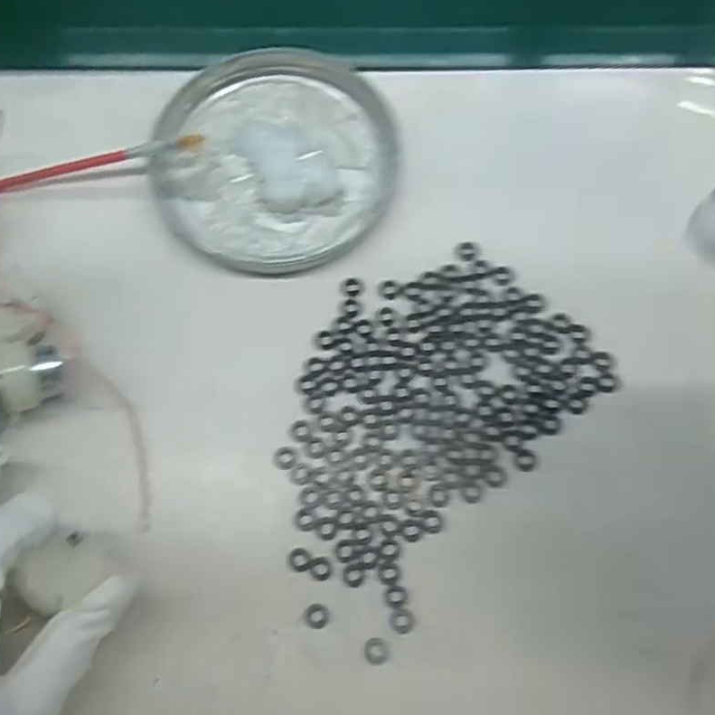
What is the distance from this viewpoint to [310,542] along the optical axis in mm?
281

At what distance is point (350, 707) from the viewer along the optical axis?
25.7 cm

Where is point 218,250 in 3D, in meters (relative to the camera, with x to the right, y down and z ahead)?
(-0.073, -0.055, 0.328)

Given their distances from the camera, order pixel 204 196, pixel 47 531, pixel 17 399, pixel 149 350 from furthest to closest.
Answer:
pixel 204 196 > pixel 149 350 > pixel 17 399 > pixel 47 531

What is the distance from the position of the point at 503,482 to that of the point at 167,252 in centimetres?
20.2

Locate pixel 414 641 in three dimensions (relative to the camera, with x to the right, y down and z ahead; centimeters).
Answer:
(2.4, 12.2, 26.9)

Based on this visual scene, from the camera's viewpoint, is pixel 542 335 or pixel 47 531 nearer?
pixel 47 531

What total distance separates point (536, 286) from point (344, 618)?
0.186 m

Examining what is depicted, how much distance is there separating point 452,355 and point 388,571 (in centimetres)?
10.8

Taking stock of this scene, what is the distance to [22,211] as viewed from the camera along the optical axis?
32.9cm

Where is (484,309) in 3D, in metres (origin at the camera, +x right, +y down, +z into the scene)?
(0.062, -0.023, 0.325)

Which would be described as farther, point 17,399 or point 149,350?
point 149,350

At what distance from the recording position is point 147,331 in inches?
12.17

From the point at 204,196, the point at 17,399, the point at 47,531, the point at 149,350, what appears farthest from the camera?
the point at 204,196

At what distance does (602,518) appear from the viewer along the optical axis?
11.58 inches

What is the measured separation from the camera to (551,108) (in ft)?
1.150

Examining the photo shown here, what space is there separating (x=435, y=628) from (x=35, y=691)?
0.525 ft

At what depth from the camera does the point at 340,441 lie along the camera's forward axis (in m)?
0.298

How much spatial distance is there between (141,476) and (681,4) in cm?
92.7

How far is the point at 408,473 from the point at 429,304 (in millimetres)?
87

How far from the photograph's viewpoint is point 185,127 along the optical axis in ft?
1.150

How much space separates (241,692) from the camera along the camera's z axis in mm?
256
